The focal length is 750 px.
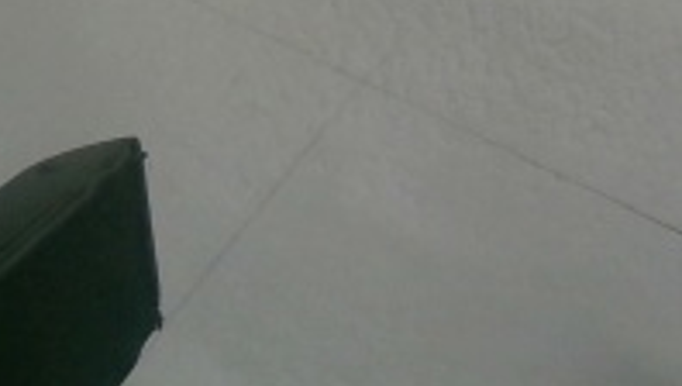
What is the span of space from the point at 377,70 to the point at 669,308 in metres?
0.090

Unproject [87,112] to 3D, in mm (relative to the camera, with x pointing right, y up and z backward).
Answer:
(-65, 22, -207)

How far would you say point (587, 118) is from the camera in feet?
0.548

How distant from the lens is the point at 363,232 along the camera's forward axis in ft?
0.555

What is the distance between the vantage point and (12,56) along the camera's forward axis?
224 millimetres

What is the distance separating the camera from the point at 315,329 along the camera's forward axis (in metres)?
0.162

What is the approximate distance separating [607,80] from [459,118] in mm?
37

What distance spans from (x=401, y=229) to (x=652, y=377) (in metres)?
0.060

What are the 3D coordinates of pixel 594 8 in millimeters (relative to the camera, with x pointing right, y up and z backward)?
(65, 47, -181)

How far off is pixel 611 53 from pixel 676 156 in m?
0.032

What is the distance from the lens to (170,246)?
0.593 ft

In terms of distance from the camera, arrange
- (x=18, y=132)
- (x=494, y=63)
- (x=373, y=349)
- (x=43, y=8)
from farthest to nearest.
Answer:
(x=43, y=8)
(x=18, y=132)
(x=494, y=63)
(x=373, y=349)

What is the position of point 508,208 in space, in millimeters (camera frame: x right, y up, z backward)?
(37, -3, -162)

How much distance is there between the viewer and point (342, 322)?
161mm

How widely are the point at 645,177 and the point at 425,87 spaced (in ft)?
0.188

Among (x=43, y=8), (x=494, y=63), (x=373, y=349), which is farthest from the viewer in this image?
(x=43, y=8)

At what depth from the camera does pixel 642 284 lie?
0.147 m

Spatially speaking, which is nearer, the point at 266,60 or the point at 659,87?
the point at 659,87

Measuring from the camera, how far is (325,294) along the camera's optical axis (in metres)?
0.165

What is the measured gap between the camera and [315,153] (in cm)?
18.2

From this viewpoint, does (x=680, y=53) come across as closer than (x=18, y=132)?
Yes

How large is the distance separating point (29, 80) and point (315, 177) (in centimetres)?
9.2

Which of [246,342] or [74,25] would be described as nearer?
[246,342]
